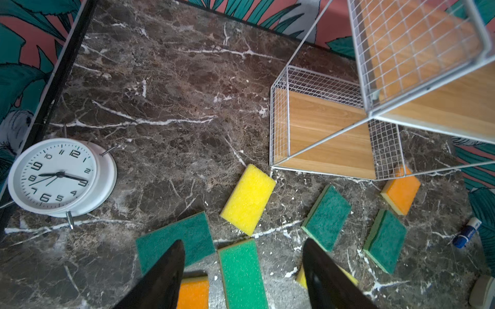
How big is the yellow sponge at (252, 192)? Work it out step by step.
Actual span ≈ 11.2 cm
Edge pixels: (235, 225), (264, 173)
Span in pixels = sqrt((264 - 235)^2 + (225 - 173)^2) = 60 px
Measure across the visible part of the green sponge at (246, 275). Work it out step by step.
Actual span ≈ 7.0 cm
Edge pixels: (223, 280), (260, 273)
Span in pixels = sqrt((260 - 223)^2 + (280 - 273)^2) = 38 px
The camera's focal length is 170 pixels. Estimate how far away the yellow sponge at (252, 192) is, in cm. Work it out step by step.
Depth = focal length * actual span / span in pixels = 170 * 11.2 / 60 = 31.7 cm
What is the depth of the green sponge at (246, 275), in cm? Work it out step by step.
Depth = focal length * actual span / span in pixels = 170 * 7.0 / 38 = 31.3 cm
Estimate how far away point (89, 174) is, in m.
0.26
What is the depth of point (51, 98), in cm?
36.7
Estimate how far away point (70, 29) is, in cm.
40.0
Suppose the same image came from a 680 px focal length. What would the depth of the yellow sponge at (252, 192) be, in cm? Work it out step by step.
Depth = focal length * actual span / span in pixels = 680 * 11.2 / 60 = 126.9 cm
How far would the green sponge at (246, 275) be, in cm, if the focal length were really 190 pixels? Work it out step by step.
Depth = focal length * actual span / span in pixels = 190 * 7.0 / 38 = 35.0 cm
